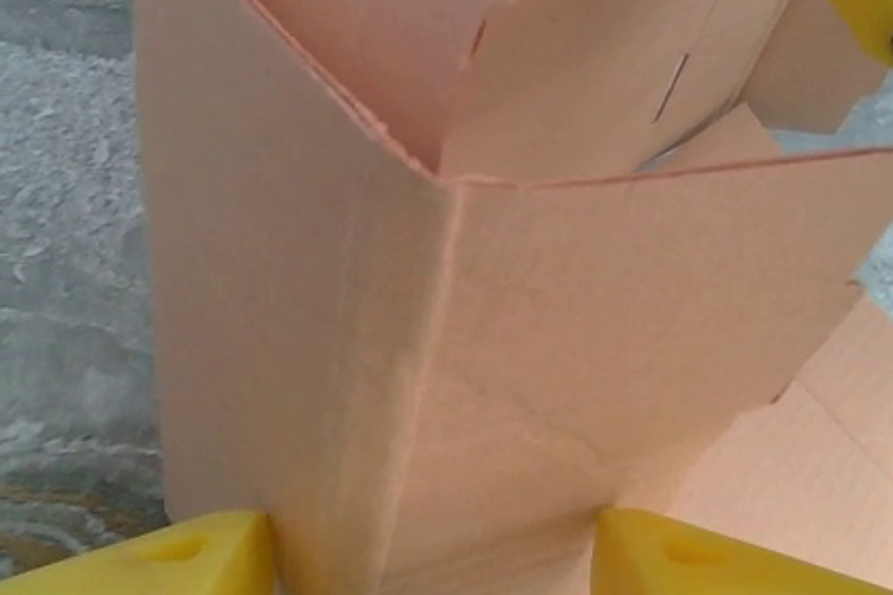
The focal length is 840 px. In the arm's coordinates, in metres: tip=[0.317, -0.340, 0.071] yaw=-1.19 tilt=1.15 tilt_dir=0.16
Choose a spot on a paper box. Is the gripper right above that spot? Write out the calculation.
Paper box: at (369, 265)
Spot straight below the gripper: (431, 557)
Gap right in the picture ≈ -0.026 m
Gap up in the picture ≈ 0.006 m
Picture right, in the arm's axes = (cos(yaw), sin(yaw)) = (cos(-1.19), sin(-1.19)) = (0.372, -0.928)
Picture up, in the arm's axes = (-sin(yaw), cos(yaw)) = (0.928, 0.372)
Move = gap right · picture right + gap up · picture up = -0.026 · (0.372, -0.928) + 0.006 · (0.928, 0.372) = (-0.004, 0.026) m
Goal = tip + move = (0.317, -0.340) + (-0.004, 0.026) = (0.313, -0.314) m
Distance to move = √((-0.004)² + 0.026²) = 0.026 m
Lined up (within 0.02 m)? 0.026 ≥ 0.02, so no
